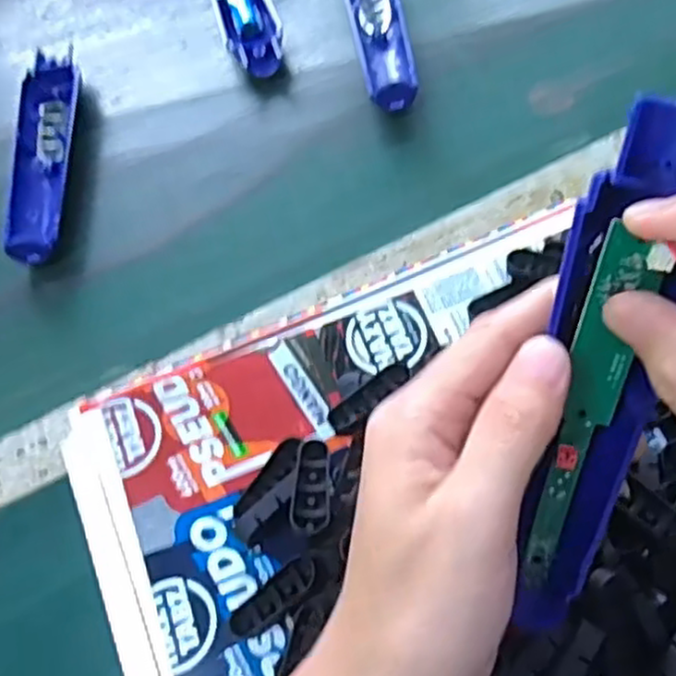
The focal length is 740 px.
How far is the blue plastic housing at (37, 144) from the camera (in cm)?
47.9
